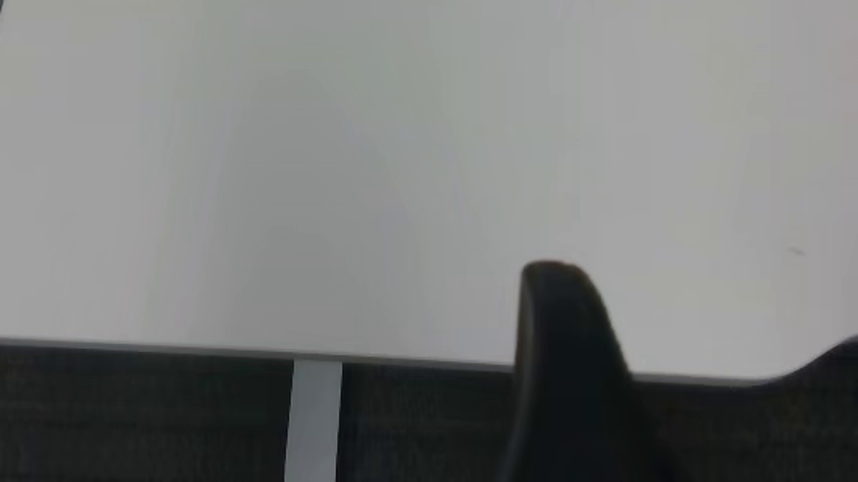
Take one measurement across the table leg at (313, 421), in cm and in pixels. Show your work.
Actual span ≈ 6.3 cm
Edge pixels: (289, 420), (337, 423)
Span in the image = √((337 - 289)² + (423 - 420)²) = 48 px
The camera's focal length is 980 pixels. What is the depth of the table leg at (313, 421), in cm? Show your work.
Distance from the camera = focal length · actual span / span in the image = 980 · 6.3 / 48 = 128.6 cm
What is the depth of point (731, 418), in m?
1.27
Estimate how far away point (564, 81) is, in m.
0.52
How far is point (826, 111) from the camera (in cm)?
50.7
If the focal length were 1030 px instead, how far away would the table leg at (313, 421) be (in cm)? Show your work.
Distance from the camera = focal length · actual span / span in the image = 1030 · 6.3 / 48 = 135.2 cm
